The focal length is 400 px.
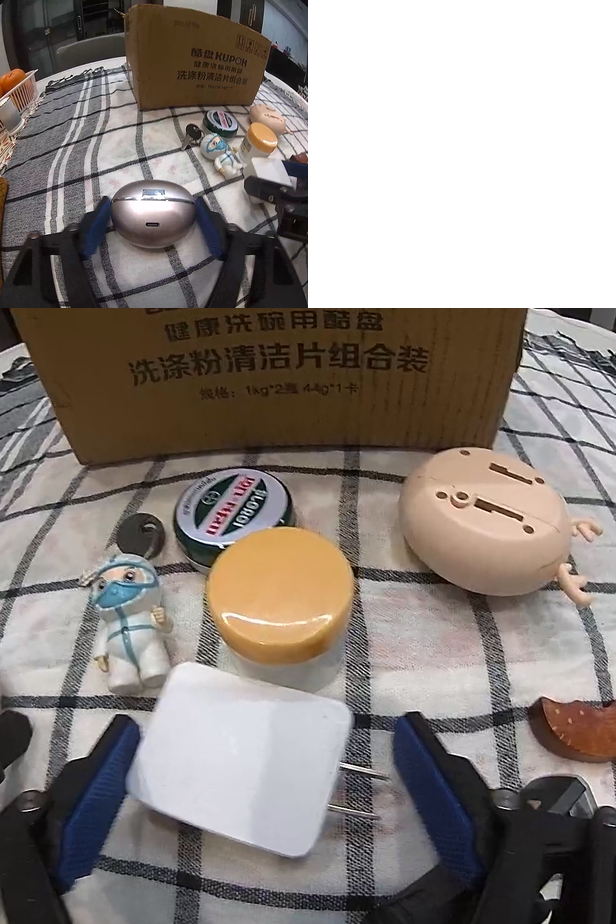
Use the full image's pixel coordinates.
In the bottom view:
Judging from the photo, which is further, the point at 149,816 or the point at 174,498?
the point at 174,498

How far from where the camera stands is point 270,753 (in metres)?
0.097

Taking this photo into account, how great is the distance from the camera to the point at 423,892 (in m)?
0.087

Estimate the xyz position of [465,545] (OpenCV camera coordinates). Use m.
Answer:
(0.052, -0.023, 0.122)

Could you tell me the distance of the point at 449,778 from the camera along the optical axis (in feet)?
0.272

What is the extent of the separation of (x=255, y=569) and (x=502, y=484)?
0.320 feet

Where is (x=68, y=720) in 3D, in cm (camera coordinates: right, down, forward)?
(-8.6, 3.9, 12.3)

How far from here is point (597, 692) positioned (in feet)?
0.409

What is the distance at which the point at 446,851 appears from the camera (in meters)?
0.074

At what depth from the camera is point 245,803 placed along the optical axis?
9.1 cm

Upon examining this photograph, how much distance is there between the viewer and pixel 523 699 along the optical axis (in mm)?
126

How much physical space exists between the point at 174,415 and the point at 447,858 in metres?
0.198

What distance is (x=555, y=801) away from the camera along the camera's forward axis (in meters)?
0.084

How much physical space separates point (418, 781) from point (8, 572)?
201 millimetres

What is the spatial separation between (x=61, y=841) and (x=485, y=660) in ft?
0.448

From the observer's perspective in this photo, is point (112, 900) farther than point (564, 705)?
No

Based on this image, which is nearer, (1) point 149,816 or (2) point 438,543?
(1) point 149,816

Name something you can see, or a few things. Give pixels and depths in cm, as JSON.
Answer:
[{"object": "small masked figurine", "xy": [129, 619], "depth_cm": 12.4}, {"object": "white charger", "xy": [241, 769], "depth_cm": 9.5}, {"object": "beige round toy", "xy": [485, 523], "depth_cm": 12.2}, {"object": "cardboard box", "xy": [266, 315], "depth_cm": 12.4}, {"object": "brown wooden slice", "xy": [591, 727], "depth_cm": 11.0}, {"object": "yellow-lidded jar", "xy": [278, 600], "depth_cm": 10.2}]
